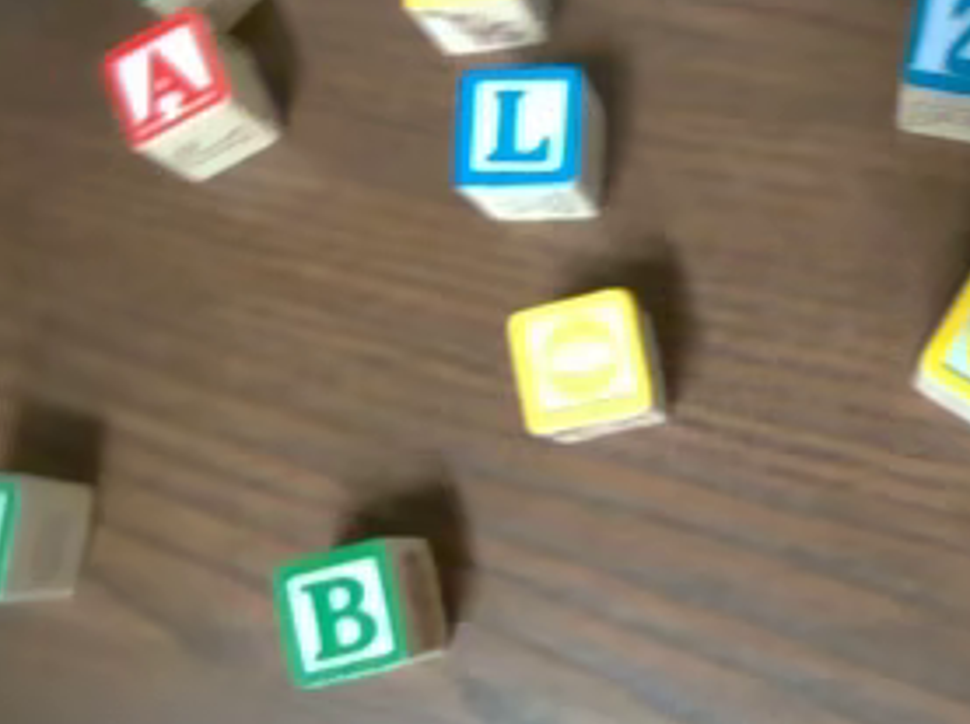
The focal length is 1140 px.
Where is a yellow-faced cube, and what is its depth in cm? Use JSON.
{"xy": [583, 348], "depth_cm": 26.7}
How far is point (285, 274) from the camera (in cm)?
31.5
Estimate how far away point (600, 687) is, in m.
0.288
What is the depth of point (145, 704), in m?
0.307
